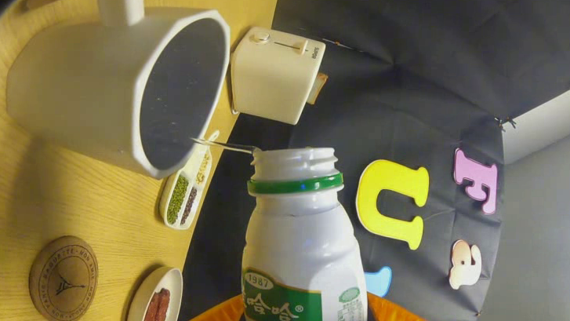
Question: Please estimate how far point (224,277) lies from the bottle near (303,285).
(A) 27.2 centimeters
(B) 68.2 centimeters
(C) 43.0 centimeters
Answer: B

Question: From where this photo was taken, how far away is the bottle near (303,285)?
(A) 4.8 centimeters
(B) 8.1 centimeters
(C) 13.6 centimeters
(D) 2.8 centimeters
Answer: B

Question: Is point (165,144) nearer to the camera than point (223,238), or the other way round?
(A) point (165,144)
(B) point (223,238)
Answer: A

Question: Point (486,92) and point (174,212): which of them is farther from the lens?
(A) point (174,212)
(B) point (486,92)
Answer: B

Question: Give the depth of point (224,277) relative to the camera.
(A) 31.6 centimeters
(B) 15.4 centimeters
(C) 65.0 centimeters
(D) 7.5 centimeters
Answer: C

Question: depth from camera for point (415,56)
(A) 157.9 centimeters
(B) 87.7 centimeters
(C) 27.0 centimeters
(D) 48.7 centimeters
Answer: B

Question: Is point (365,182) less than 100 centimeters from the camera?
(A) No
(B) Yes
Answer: B

